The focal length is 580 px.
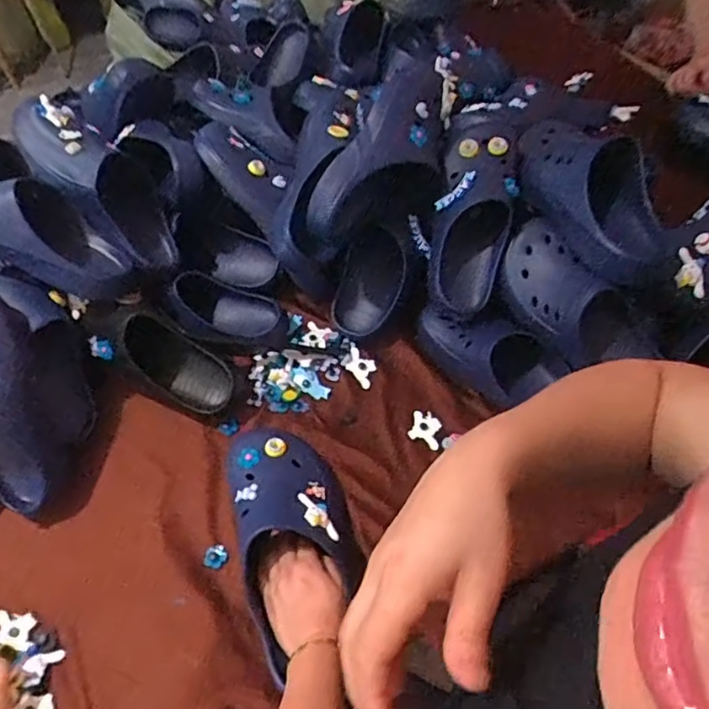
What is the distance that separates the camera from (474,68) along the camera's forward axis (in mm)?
1005

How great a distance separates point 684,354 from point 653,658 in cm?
77.4

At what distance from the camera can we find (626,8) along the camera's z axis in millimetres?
2002

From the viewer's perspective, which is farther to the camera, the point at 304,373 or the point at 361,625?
the point at 304,373

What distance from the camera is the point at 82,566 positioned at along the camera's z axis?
2.227 feet

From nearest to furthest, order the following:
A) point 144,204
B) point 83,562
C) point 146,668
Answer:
point 146,668, point 83,562, point 144,204

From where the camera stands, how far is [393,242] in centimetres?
79.8

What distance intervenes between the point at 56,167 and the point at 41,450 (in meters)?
0.372

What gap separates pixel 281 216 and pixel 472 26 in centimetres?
103.8

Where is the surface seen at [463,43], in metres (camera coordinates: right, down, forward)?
(0.234, -0.666, 1.253)

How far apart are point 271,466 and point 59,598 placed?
276 mm

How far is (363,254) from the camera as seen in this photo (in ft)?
2.626

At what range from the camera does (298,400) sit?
80.9 cm

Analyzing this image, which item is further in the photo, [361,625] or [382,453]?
[382,453]

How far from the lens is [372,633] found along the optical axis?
0.299 m

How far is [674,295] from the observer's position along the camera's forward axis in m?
0.727

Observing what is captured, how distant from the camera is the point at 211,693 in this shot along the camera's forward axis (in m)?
0.588

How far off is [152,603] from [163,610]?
0.051ft

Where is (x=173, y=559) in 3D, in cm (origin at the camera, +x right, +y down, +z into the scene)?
(-21.1, 23.8, 67.9)

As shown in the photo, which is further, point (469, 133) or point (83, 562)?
point (469, 133)

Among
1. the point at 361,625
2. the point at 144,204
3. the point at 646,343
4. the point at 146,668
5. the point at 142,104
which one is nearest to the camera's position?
the point at 361,625

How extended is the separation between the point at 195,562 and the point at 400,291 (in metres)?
0.437

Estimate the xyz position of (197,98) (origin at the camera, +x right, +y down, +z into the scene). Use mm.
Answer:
(-254, -415, 946)
